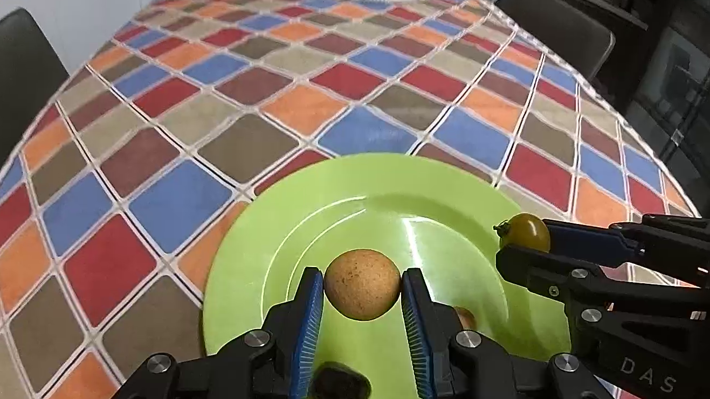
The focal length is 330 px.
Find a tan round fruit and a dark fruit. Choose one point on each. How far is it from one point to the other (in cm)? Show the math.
Tan round fruit: at (360, 282), depth ≈ 11.1 cm
Dark fruit: at (339, 389), depth ≈ 12.8 cm
Difference in the image plane ≈ 5.7 cm
Depth difference = 12.8 - 11.1 = 1.7 cm
Total distance = sqrt(difference in the image plane^2 + depth difference^2) = sqrt(5.7^2 + 1.7^2) = 5.9 cm
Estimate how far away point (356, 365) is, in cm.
15.8
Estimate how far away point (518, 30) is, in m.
0.61
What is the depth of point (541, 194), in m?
0.27
